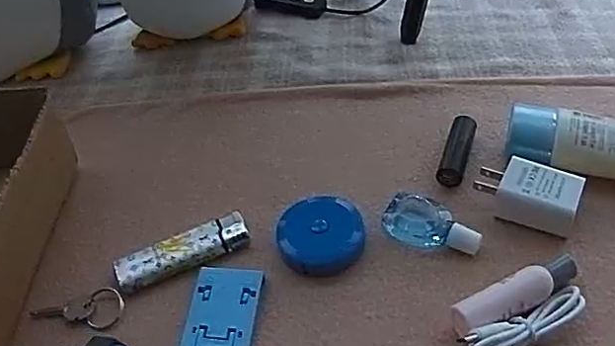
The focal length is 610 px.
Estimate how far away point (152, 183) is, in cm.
38.4
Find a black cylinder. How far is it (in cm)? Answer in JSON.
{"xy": [457, 151], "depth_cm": 37.9}
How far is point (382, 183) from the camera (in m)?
0.379
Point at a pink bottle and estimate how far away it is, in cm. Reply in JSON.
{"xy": [517, 294], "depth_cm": 29.8}
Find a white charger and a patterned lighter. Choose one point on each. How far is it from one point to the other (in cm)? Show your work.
White charger: pixel (539, 196), depth ≈ 33.7 cm
Patterned lighter: pixel (210, 240), depth ≈ 33.5 cm
Gap in the image plane ≈ 18.8 cm
Depth gap = 33.7 - 33.5 = 0.2 cm
Straight-line distance = sqrt(gap in the image plane^2 + depth gap^2) = sqrt(18.8^2 + 0.2^2) = 18.8 cm
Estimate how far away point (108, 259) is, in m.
0.338
